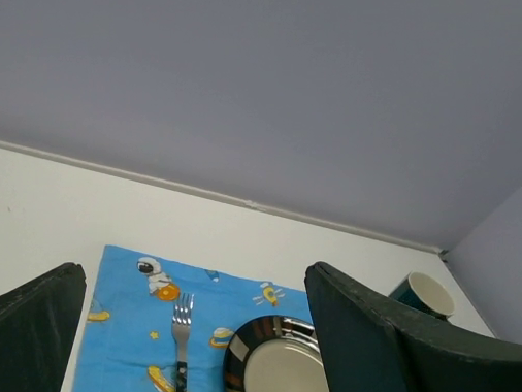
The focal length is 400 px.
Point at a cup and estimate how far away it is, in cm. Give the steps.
Location: (420, 291)
Edge pixels: (401, 282), (454, 307)
Apparent size = sqrt((454 - 401)**2 + (307 - 282)**2) = 59 px
Real size ~ 8.5 cm
Depth = focal length * real size / apparent size = 400 * 8.5 / 59 = 57.6 cm
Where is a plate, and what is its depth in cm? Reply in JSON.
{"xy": [275, 384], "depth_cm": 50.9}
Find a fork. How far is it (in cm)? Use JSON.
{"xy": [184, 302], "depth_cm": 55.8}
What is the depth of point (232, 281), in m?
0.63
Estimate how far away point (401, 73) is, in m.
0.66
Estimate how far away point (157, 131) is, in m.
0.69
